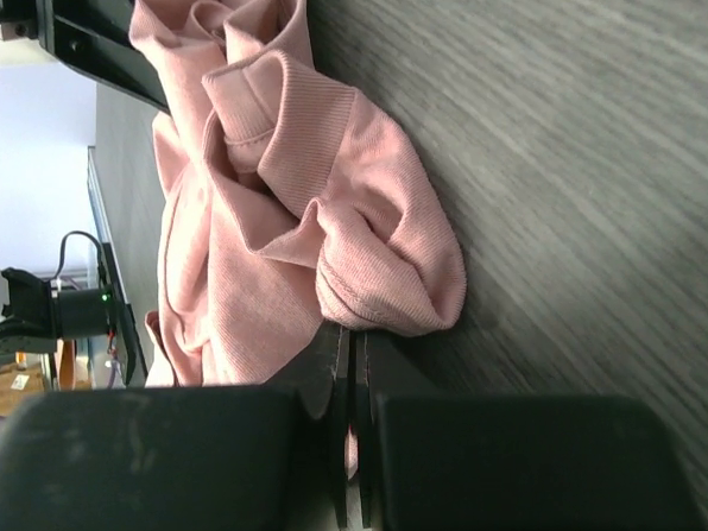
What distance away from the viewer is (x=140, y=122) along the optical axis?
42.5 cm

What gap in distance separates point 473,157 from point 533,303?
3.8 cm

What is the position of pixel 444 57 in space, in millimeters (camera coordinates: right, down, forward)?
(23, -53, 117)

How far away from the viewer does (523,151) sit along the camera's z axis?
0.331ft

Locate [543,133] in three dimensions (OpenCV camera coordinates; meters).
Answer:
(0.040, -0.028, 0.097)

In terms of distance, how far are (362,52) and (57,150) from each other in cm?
77.5

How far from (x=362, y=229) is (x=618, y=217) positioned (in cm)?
6.3

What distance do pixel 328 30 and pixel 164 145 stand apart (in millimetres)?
132

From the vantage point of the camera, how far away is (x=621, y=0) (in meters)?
0.082

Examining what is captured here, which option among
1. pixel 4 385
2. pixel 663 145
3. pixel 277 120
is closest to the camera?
pixel 663 145

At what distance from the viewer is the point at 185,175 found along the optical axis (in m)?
0.232

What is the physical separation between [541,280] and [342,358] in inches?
1.82

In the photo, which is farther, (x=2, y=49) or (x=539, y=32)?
(x=2, y=49)

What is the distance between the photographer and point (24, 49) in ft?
1.155

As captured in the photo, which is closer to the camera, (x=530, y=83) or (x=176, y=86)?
(x=530, y=83)

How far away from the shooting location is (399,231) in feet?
0.398

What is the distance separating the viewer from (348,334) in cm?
11.8

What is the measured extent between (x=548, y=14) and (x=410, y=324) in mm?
75

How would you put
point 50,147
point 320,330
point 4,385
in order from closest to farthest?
point 320,330 < point 50,147 < point 4,385

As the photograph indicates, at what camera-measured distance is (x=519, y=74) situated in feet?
0.329

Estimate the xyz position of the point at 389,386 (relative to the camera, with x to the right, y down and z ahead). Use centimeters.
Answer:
(0.6, 2.2, 8.4)

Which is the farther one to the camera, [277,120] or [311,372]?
[277,120]

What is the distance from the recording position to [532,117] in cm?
9.8
